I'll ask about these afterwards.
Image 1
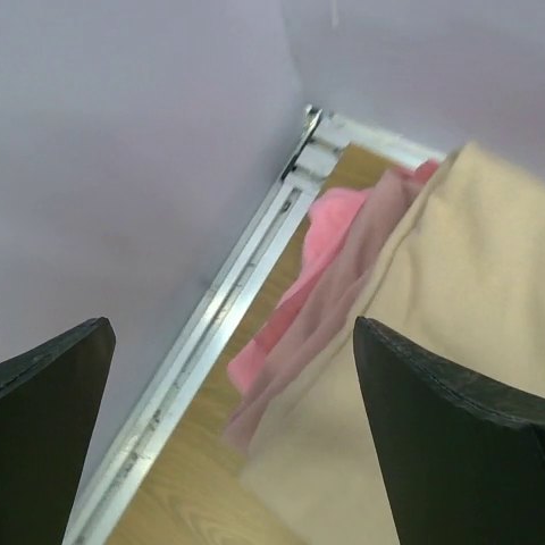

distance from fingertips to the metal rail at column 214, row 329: 22.0 cm.
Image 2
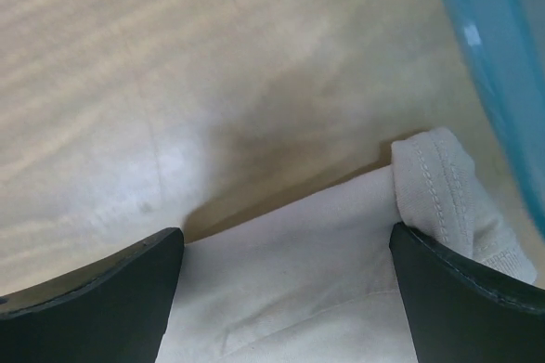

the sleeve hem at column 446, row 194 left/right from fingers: Right by 5.8 cm.
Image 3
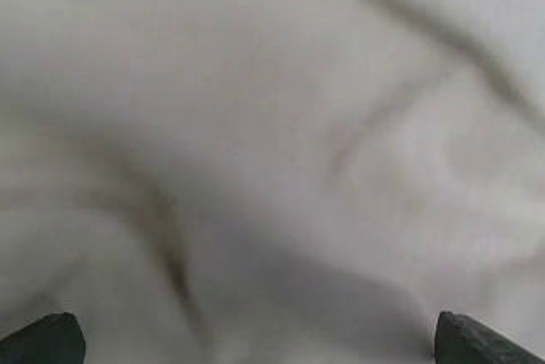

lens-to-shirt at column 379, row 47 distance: 16.3 cm.
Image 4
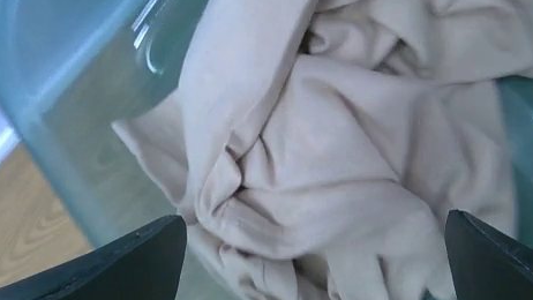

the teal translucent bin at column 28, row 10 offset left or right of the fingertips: Left by 16.1 cm.
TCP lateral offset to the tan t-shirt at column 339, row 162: Right by 1.0 cm.
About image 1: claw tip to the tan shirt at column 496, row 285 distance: 16.0 cm.
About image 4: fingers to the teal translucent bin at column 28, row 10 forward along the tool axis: 14.5 cm.
